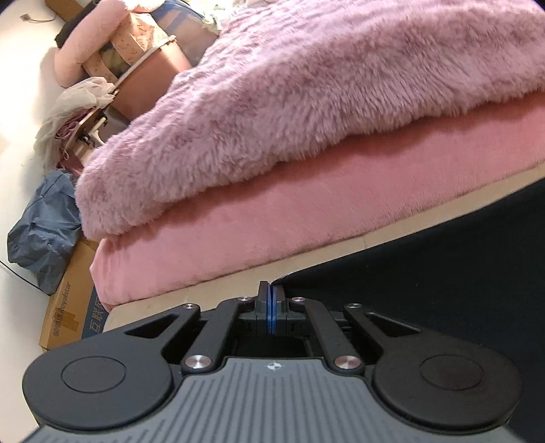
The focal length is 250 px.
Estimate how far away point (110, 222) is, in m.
0.308
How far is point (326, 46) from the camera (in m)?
0.175
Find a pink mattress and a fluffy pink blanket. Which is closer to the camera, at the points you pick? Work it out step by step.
Pink mattress: at (273, 232), depth ≈ 24.1 cm
Fluffy pink blanket: at (307, 102), depth ≈ 19.7 cm
Depths: 19.7 < 24.1
Closer to the camera: fluffy pink blanket
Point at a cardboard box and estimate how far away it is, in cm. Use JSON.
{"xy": [65, 307], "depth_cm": 66.9}
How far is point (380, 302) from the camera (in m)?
0.155
